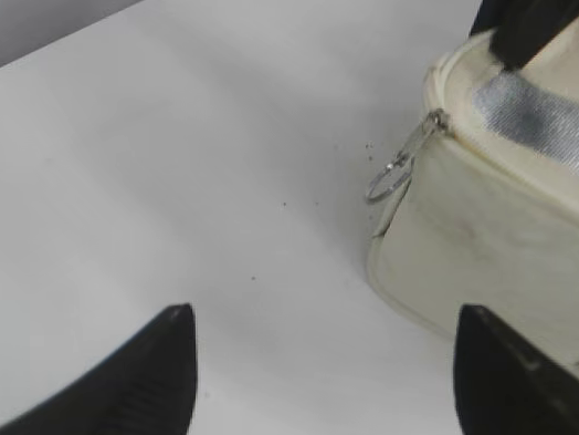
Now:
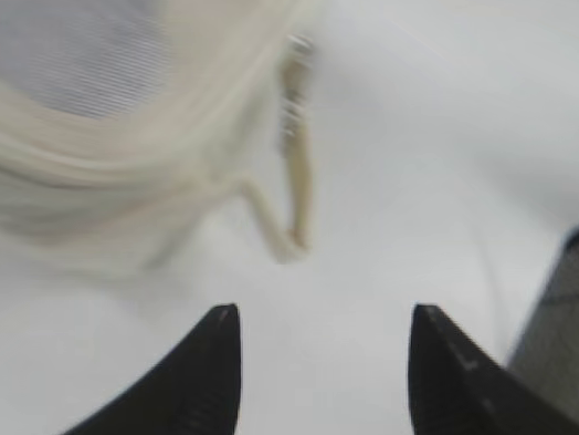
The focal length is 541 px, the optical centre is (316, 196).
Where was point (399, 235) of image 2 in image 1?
out of view
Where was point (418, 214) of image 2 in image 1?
out of view
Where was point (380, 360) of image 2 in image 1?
out of view
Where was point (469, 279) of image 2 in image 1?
out of view
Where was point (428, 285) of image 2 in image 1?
out of view
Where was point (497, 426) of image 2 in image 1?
on the gripper
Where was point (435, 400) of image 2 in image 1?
on the gripper
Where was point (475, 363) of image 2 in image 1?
on the gripper
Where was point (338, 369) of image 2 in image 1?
out of view
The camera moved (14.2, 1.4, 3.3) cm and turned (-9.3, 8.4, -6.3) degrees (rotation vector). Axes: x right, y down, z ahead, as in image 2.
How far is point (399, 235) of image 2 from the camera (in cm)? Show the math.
Same point in image 1: out of view, so can't triangulate
Depth ≈ 30.4 cm
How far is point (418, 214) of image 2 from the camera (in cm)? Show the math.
Same point in image 1: out of view, so can't triangulate
Depth ≈ 31.1 cm
